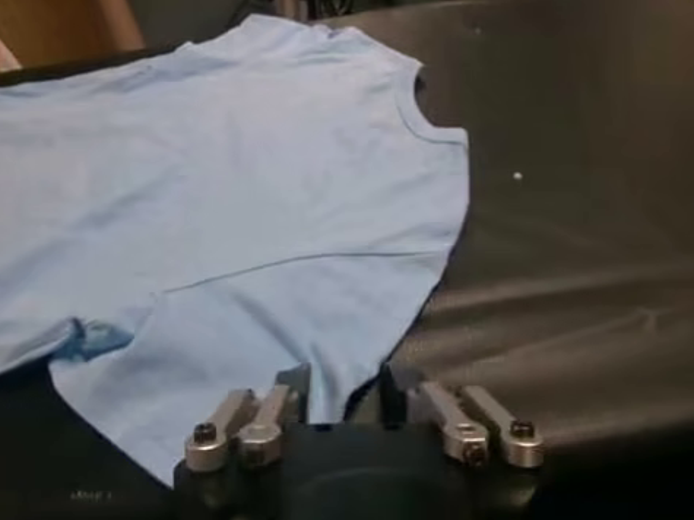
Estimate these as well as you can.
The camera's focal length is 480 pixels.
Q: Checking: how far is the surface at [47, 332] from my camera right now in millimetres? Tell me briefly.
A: The surface at [47, 332] sits about 253 mm away.
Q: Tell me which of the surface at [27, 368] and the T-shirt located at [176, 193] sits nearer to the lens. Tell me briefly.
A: The surface at [27, 368] is closer.
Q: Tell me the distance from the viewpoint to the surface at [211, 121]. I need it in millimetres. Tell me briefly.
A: Roughly 387 mm.
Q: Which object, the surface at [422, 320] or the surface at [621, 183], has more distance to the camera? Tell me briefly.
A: the surface at [621, 183]
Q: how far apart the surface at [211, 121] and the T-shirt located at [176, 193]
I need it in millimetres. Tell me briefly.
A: Roughly 86 mm.
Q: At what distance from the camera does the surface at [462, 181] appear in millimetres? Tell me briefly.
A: The surface at [462, 181] sits about 311 mm away.
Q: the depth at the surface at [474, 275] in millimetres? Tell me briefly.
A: Close to 261 mm.
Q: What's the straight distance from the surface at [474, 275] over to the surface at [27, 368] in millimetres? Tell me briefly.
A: They're about 244 mm apart.
